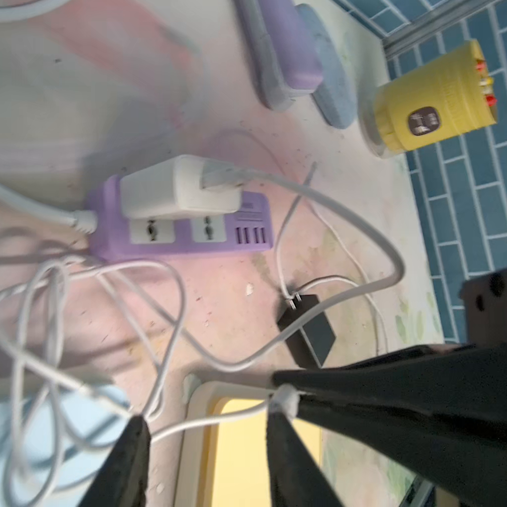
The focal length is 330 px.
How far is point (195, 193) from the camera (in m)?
0.167
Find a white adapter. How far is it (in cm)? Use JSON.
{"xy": [163, 193], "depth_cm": 16.8}
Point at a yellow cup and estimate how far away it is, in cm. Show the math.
Location: (438, 102)
Edges: (414, 69), (440, 140)
Apparent span = √((440 − 414)² + (140 − 69)²) = 76 px
Actual span ≈ 10.3 cm
Distance = focal length × actual span ÷ apparent span = 330 × 10.3 ÷ 76 = 44.7 cm
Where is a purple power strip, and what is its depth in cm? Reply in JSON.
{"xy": [236, 232], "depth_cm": 26.4}
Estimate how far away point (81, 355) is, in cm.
20.3
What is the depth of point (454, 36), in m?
0.637
